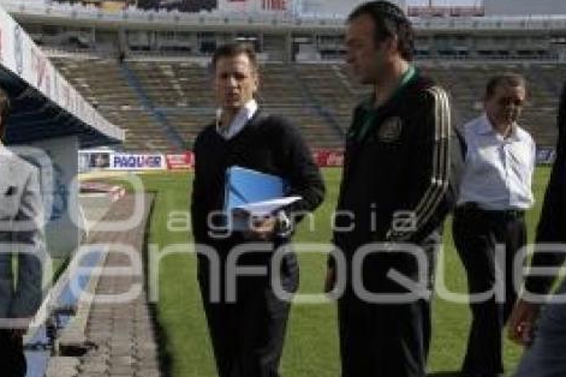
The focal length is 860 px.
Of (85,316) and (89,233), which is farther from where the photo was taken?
(89,233)

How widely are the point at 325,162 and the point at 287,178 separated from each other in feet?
170

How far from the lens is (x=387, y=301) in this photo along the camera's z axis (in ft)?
12.0

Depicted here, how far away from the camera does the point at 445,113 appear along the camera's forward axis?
354cm

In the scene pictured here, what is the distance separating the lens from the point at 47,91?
8.08 metres

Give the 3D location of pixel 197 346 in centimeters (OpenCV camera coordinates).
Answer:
(-72, 133, 718)

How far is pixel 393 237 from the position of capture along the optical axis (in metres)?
3.59

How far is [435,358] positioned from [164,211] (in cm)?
1559

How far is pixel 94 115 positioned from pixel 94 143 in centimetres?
932

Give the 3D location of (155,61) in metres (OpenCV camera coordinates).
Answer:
(-10.19, -10.14, 68.85)

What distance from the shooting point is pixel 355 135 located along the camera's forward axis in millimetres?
3874

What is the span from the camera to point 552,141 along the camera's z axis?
219ft

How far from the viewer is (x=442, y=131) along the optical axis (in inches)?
138

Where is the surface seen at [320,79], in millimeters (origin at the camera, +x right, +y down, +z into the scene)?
(2933, -8740, 70722)

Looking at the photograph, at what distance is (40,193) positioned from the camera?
12.9 feet

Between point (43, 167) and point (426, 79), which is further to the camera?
point (43, 167)

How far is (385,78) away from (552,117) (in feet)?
225

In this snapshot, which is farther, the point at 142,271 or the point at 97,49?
the point at 97,49

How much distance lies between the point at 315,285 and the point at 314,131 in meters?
52.3

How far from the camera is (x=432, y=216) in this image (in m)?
3.55

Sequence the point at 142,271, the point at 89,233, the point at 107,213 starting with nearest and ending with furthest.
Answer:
the point at 142,271 → the point at 89,233 → the point at 107,213

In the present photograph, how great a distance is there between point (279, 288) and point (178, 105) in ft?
199

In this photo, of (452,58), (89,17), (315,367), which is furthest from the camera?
(452,58)
